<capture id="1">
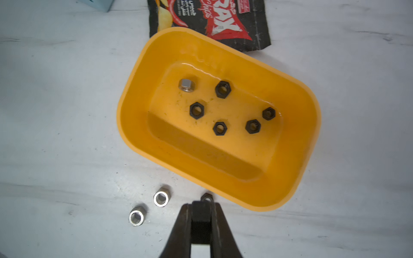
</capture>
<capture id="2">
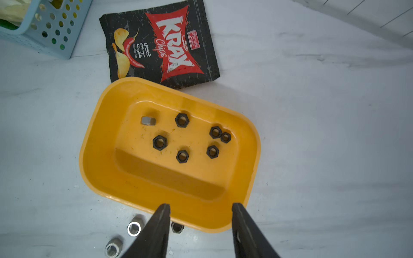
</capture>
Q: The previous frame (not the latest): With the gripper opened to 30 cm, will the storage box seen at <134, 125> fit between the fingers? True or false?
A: True
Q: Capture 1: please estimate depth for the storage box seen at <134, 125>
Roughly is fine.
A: Roughly 21 cm.
